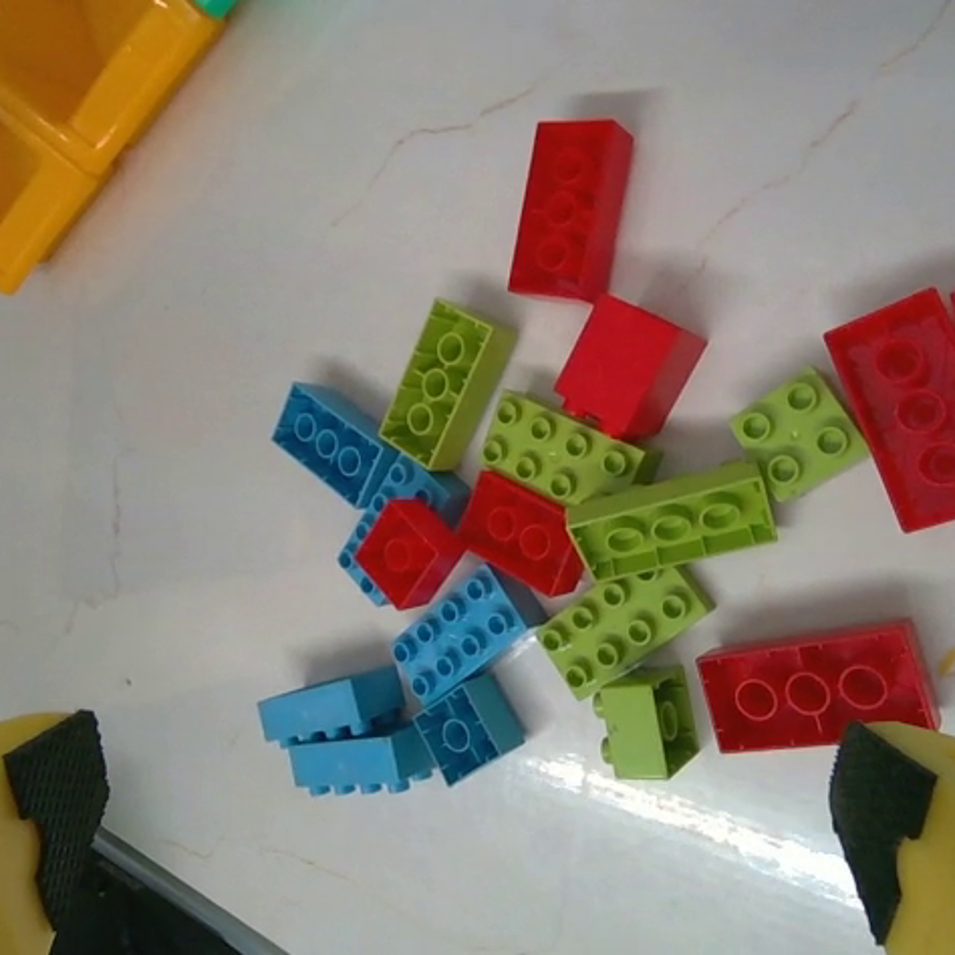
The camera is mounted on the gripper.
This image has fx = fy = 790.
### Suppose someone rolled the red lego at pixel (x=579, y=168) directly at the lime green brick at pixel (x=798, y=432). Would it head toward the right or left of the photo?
Right.

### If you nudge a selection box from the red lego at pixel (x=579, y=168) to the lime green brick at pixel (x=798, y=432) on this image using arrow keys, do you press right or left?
Right.

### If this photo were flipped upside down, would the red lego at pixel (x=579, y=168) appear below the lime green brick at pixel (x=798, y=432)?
Yes.

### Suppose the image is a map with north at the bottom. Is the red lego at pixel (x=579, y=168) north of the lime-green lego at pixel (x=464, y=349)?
No.

